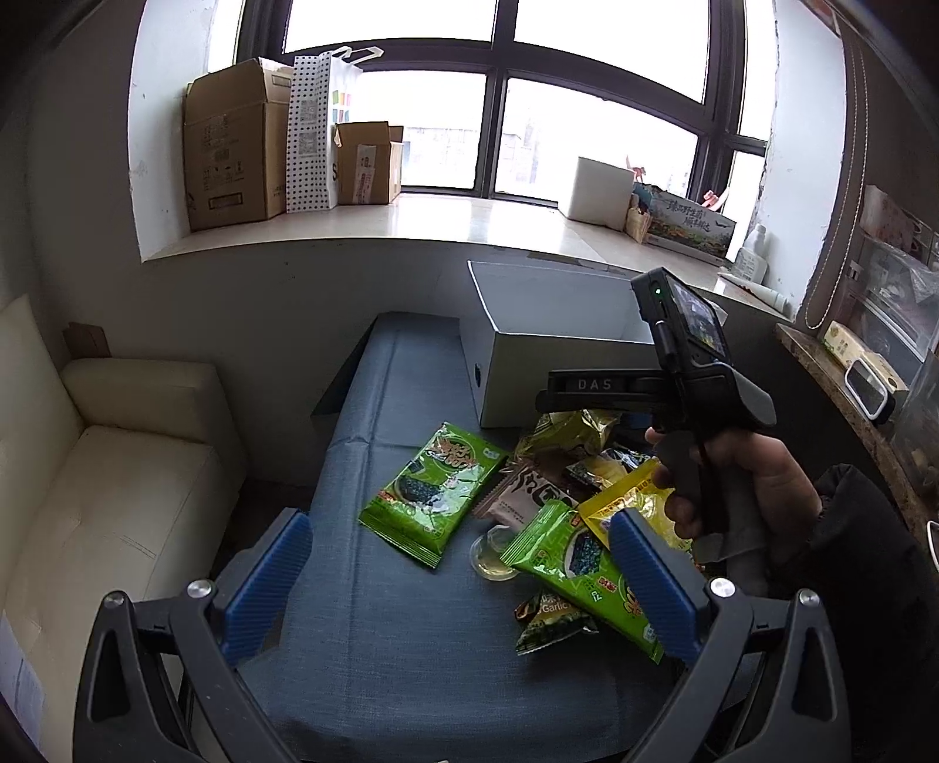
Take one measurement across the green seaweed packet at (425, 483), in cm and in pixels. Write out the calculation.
True size ≈ 7.1 cm
Endpoints: (403, 469), (468, 511)
Size in the image = √((468 − 403)² + (511 − 469)²) = 77 px
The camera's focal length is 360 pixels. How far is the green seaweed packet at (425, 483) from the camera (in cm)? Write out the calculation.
Depth = focal length × true size / size in the image = 360 × 7.1 / 77 = 33.2 cm
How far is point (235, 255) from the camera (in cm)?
50.3
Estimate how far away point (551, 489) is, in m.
0.301
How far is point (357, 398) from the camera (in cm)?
42.2
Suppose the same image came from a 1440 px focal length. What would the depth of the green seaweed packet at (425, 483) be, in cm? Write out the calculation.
Depth = focal length × true size / size in the image = 1440 × 7.1 / 77 = 132.8 cm
